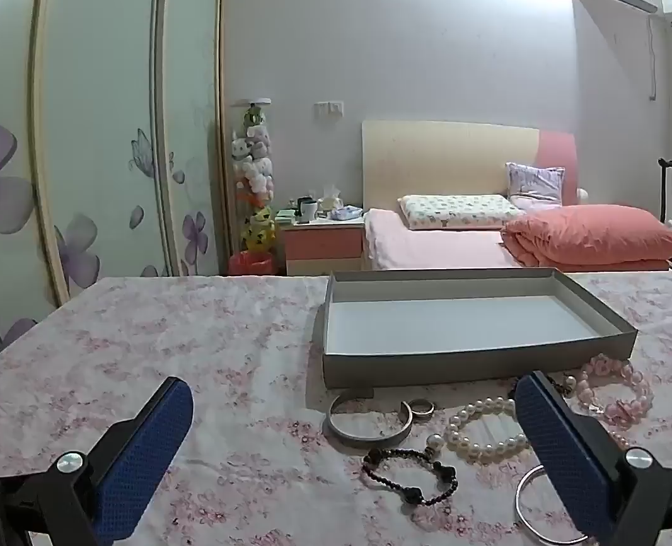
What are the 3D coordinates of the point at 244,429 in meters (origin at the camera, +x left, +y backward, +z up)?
(0.071, -0.279, -0.121)

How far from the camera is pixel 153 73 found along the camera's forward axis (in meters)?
1.359

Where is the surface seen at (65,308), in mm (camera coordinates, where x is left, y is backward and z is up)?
(411, -484, -55)

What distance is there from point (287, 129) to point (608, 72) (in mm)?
2367

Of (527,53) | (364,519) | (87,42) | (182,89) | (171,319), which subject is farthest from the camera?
(527,53)

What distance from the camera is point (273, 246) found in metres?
2.288

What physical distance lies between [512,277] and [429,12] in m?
2.263

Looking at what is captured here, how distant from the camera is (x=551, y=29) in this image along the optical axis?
198.6 cm

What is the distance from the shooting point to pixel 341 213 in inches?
86.65

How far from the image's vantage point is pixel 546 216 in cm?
136.2

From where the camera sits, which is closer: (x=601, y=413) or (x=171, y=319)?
(x=601, y=413)

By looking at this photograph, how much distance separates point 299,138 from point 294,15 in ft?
2.687

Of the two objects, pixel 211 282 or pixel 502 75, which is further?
pixel 502 75

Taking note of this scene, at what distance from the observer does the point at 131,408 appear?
0.293m

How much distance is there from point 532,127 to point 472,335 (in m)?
2.384

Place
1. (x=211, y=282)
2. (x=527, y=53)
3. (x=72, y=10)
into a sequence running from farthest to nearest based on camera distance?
(x=527, y=53)
(x=72, y=10)
(x=211, y=282)

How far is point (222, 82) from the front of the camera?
217.4 centimetres

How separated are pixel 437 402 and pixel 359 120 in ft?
7.262

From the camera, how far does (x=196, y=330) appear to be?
43.2 cm

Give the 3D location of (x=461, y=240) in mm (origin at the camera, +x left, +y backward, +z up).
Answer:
(-592, -1767, 153)

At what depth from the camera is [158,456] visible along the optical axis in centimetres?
8.3

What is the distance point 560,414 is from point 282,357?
12.70 inches

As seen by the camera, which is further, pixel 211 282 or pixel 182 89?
pixel 182 89
